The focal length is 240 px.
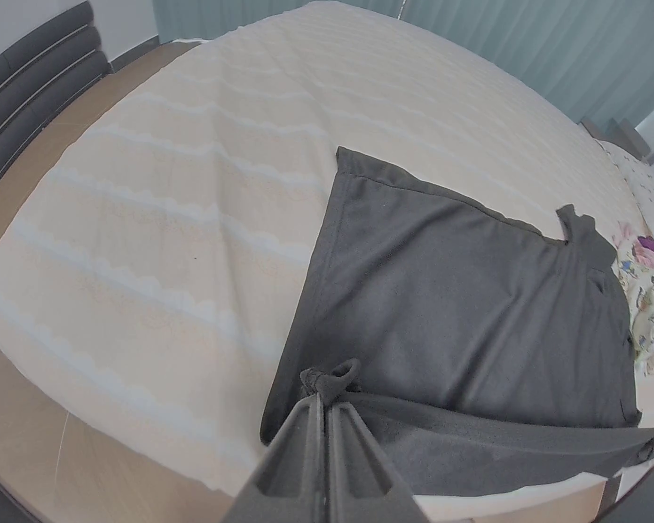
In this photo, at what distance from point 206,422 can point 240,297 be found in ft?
0.304

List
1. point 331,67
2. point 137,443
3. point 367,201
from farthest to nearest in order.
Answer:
point 331,67
point 367,201
point 137,443

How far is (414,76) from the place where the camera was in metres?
0.428

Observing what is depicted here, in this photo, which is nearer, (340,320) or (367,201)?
(340,320)

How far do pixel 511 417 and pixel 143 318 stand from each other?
32.4 centimetres

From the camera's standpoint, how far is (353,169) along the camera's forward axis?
241 millimetres

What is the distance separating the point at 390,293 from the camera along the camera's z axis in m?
0.194

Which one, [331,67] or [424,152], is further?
[331,67]

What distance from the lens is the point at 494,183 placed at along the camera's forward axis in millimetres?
307

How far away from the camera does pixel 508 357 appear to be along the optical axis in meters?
0.186

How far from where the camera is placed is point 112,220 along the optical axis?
18.1cm

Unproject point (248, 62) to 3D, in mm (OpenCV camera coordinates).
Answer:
(-132, -345, 344)

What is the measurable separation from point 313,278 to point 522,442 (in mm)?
236

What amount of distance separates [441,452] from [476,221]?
22.9 centimetres

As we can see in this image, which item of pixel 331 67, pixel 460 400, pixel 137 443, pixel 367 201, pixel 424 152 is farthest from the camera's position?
pixel 331 67

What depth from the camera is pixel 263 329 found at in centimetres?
16.7

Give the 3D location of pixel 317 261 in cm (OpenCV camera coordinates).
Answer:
(-0.8, 0.0, 19.5)

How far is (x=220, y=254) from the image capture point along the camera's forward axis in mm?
186

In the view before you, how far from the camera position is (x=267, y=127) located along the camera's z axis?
0.882 feet

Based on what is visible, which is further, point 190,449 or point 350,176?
point 350,176

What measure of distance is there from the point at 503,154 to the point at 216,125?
0.453m

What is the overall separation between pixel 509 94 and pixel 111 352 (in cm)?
106.5

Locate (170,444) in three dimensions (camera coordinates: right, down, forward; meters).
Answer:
(-0.110, 0.127, 0.124)
